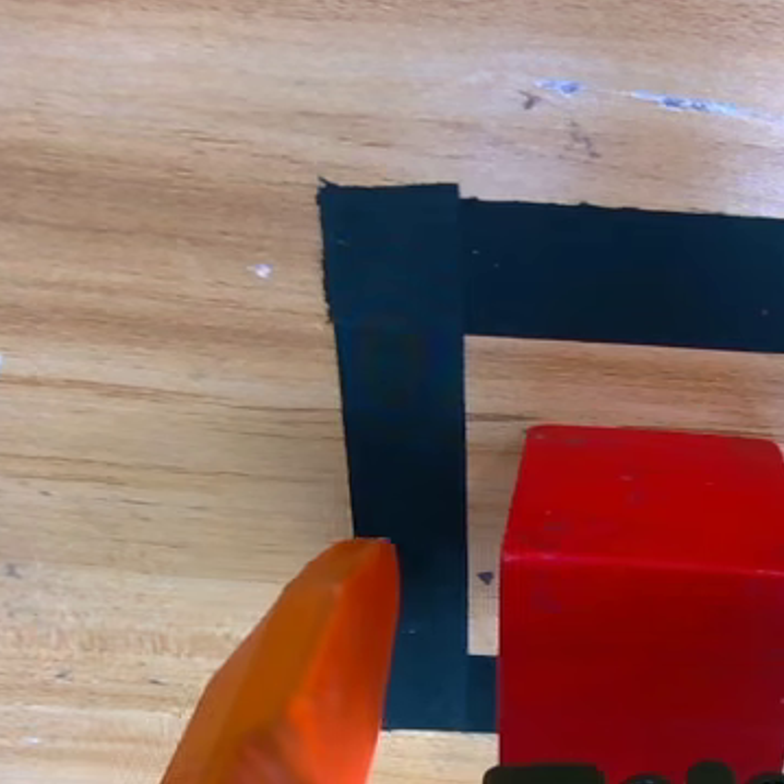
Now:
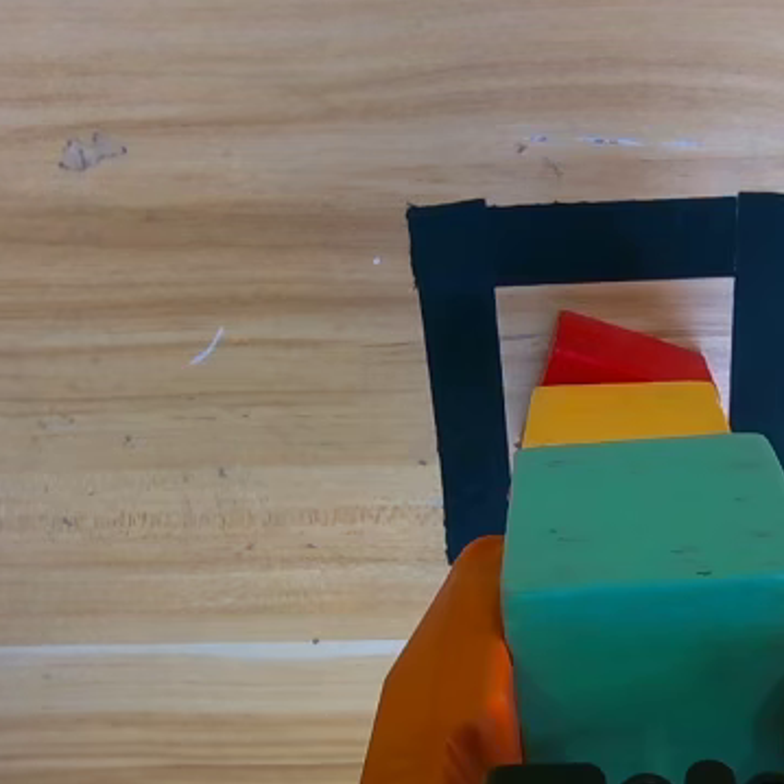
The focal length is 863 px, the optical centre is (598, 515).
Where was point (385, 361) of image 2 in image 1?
[274, 433]
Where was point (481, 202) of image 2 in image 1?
[451, 189]
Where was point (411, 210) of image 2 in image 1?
[326, 191]
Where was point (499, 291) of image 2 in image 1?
[471, 342]
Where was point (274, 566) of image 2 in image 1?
[100, 703]
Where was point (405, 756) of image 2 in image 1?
on the gripper
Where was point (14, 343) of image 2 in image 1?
out of view
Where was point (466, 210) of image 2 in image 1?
[424, 199]
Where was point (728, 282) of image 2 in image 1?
out of view
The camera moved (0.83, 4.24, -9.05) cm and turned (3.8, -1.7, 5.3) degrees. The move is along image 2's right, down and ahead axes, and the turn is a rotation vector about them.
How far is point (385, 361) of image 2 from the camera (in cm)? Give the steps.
Match in image 1: (274, 433)
Lens distortion: small
Without the rotation = (274, 433) rotated by (-3.8, 1.7, -5.3) degrees = (300, 520)
Shift in y = 520 - 361 = 159 px
Pixels from centre = 520 - 515 = 5 px
Depth = (focal length * move down - pixels from centre * move ahead) / shift = (863 * 4.24 - 5 * (-9.05)) / 159 = (3659.12 - (-45.25)) / 159 = 3704.37 / 159 = 23.3 cm
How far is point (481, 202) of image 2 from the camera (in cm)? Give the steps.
Match in image 1: (451, 189)
Lens distortion: small
Without the rotation = (451, 189) rotated by (-3.8, 1.7, -5.3) degrees = (454, 268)
Shift in y = 268 - 202 = 66 px
Pixels from centre = 268 - 515 = -247 px
Depth = (focal length * move down - pixels from centre * move ahead) / shift = (863 * 4.24 - (-247) * (-9.05)) / 66 = (3659.12 - 2235.35) / 66 = 1423.77 / 66 = 21.6 cm
